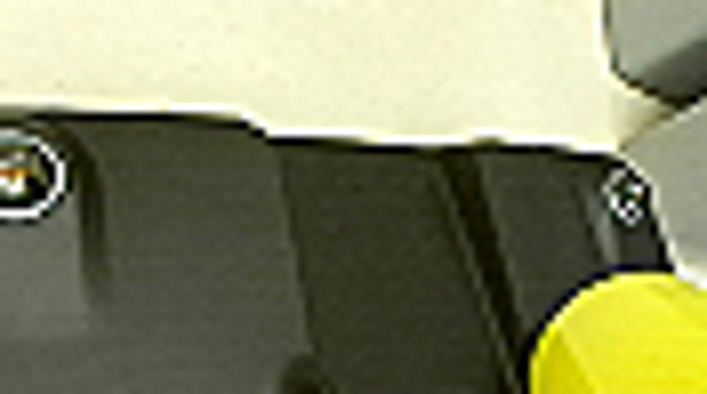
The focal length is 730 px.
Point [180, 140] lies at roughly 525 mm from the camera.
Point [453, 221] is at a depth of 658 mm.
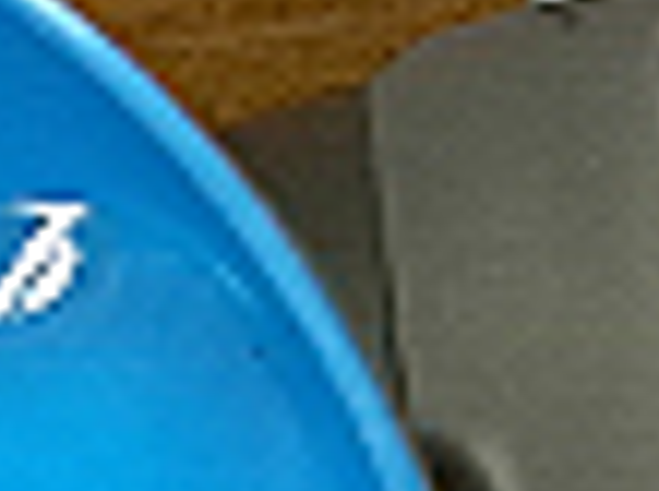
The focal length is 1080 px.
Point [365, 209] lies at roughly 534 mm from the camera.
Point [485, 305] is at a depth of 455 mm.
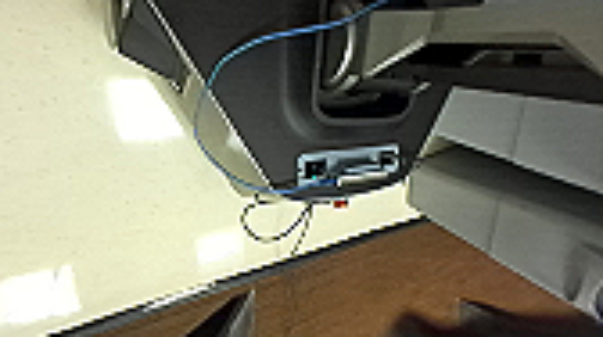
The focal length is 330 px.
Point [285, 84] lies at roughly 455 mm from the camera.
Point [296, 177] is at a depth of 504 mm.
